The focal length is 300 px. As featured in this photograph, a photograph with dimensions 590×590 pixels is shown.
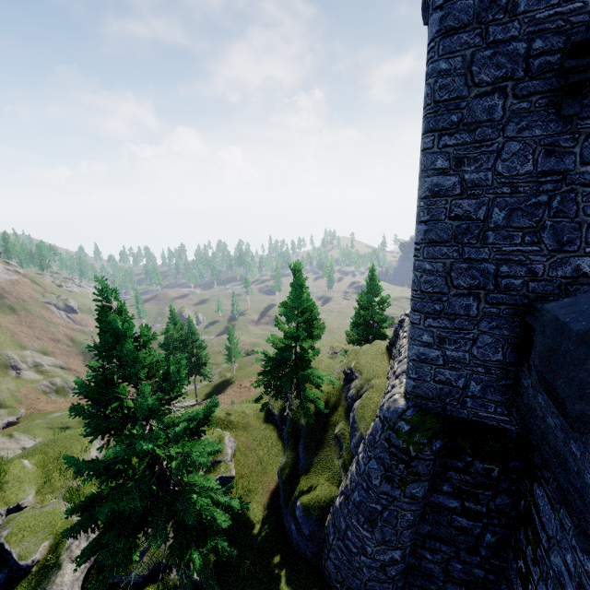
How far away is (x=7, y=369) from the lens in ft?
198

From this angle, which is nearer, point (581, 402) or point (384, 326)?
point (581, 402)

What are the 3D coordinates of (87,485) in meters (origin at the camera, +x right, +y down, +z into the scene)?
(-11.76, 10.77, 16.69)

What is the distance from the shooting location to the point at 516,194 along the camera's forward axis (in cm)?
724

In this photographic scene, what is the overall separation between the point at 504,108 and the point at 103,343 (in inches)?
464

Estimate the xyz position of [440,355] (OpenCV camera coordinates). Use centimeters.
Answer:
(443, 184, 901)

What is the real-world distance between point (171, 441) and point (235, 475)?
11074mm

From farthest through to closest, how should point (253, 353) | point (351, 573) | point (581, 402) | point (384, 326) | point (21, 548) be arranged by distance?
1. point (253, 353)
2. point (384, 326)
3. point (21, 548)
4. point (351, 573)
5. point (581, 402)

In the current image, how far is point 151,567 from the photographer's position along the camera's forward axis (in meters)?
12.4

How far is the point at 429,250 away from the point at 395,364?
265 inches

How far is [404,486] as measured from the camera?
31.0 feet

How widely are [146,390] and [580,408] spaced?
9437 millimetres

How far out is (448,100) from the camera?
733 centimetres

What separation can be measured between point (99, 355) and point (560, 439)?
36.1ft

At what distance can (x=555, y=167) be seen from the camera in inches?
268

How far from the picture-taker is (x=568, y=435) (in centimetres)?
552

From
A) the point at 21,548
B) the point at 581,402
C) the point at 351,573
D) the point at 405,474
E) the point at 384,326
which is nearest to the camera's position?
the point at 581,402

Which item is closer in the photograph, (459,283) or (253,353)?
(459,283)

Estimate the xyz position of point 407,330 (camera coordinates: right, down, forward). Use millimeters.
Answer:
(6007, 1903, 15820)

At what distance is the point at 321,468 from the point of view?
47.9 feet

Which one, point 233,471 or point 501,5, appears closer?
point 501,5

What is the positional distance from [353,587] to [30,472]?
17690mm

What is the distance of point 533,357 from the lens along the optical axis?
19.4ft
